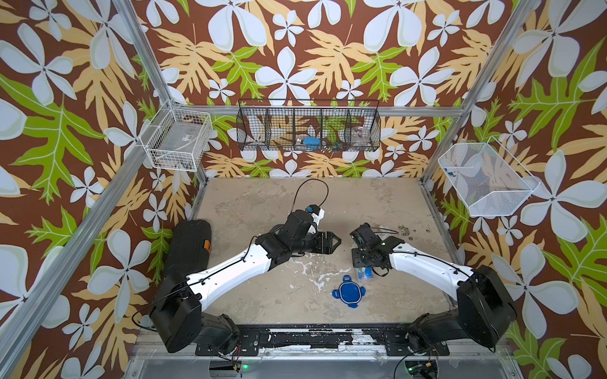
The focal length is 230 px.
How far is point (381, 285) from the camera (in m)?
0.89
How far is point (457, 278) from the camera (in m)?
0.47
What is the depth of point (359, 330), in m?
0.79
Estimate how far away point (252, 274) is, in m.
0.53
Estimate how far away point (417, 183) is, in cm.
122.3
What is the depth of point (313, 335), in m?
0.78
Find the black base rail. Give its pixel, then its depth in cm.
(390, 340), 76.1 cm
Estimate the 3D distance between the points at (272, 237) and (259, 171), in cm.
70.6
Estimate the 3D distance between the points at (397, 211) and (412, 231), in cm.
11.6
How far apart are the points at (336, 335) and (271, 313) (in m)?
0.23
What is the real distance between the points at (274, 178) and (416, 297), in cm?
84.8
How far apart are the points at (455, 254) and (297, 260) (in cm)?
69.2
